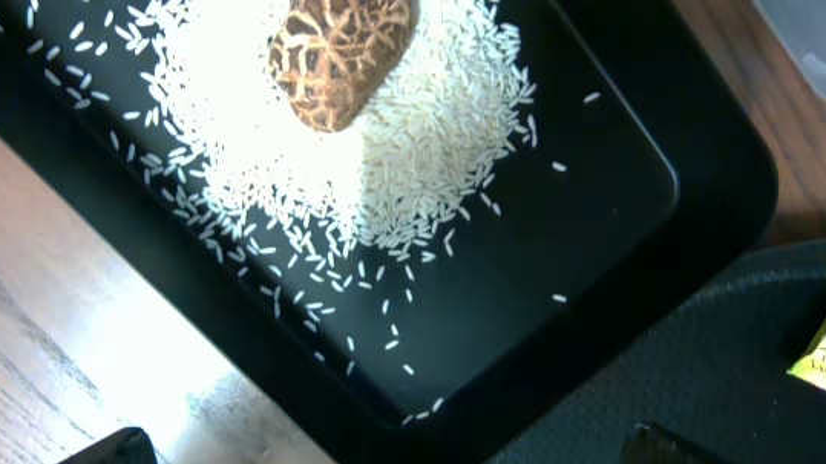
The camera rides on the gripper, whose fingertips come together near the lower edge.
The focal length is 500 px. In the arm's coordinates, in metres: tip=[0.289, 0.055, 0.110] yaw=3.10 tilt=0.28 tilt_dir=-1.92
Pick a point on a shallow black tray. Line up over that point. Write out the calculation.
Shallow black tray: at (622, 232)
Spot straight below the gripper: (363, 303)
Gap right in the picture ≈ 0.111 m
Gap up in the picture ≈ 0.031 m
Picture right, in the arm's axes = (cos(yaw), sin(yaw)) = (cos(3.10), sin(3.10)) = (-0.999, 0.042)
Picture up, in the arm's axes = (-sin(yaw), cos(yaw)) = (-0.042, -0.999)
Move = gap right × picture right + gap up × picture up = 0.111 × (-0.999, 0.042) + 0.031 × (-0.042, -0.999) = (-0.112, -0.026) m
New position = tip + move = (0.289, 0.055) + (-0.112, -0.026) = (0.177, 0.029) m
Distance to move = √((-0.112)² + (-0.026)²) = 0.115 m
Lined up before the move (within 0.02 m)? 0.115 ≥ 0.02, so no
